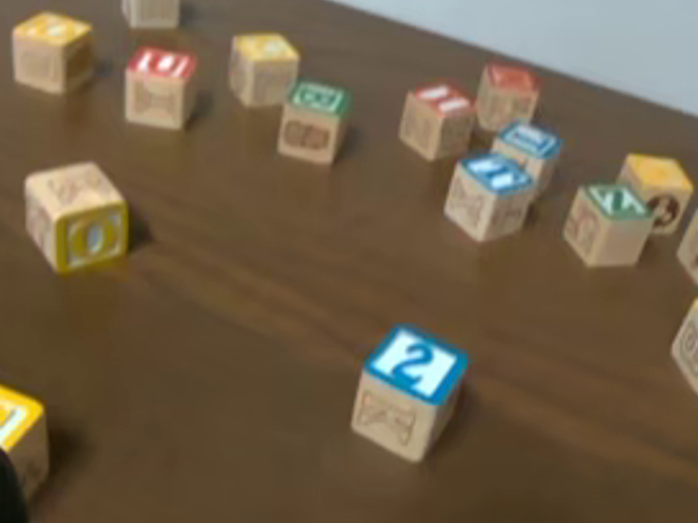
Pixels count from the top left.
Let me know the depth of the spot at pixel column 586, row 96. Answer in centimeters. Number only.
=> 56.3
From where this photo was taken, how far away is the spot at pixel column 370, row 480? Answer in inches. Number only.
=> 11.5
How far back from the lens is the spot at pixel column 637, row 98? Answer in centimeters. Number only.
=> 57.3
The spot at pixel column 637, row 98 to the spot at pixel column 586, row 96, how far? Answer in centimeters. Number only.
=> 4.2
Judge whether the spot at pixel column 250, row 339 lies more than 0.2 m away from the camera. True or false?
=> true
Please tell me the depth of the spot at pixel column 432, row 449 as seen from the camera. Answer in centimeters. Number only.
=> 30.5
